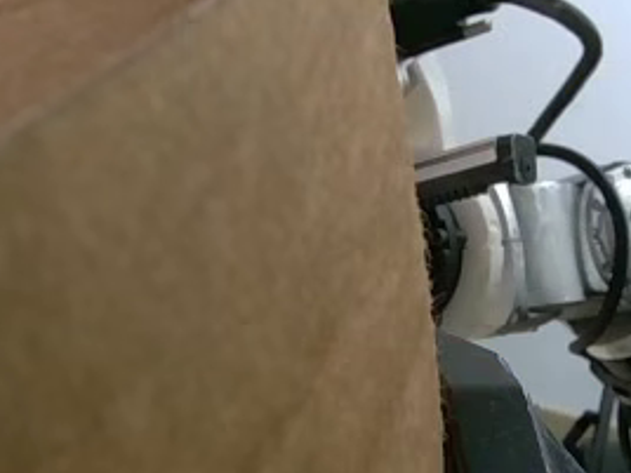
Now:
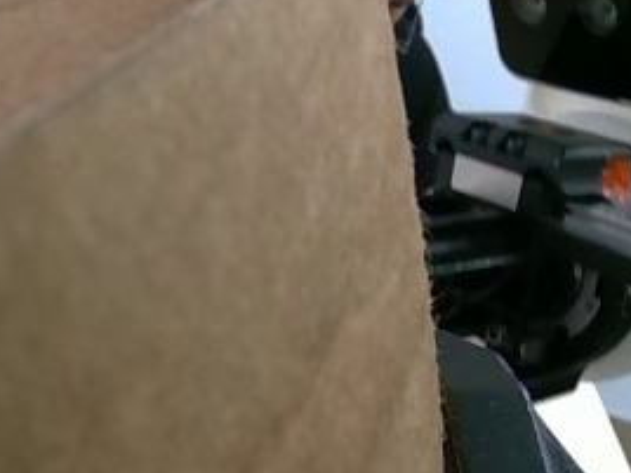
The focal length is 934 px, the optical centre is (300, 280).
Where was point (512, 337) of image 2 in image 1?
hidden
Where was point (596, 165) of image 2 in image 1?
hidden
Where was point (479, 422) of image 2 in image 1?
on the gripper
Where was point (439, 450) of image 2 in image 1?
on the gripper
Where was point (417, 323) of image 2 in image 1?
on the gripper
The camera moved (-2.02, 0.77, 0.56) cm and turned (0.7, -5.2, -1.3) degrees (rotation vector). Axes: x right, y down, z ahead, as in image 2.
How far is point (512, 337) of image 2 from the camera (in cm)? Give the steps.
In image 1: hidden, so can't triangulate
Depth ≈ 19.3 cm
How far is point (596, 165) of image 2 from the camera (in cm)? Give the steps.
In image 1: hidden, so can't triangulate
Depth ≈ 18.6 cm
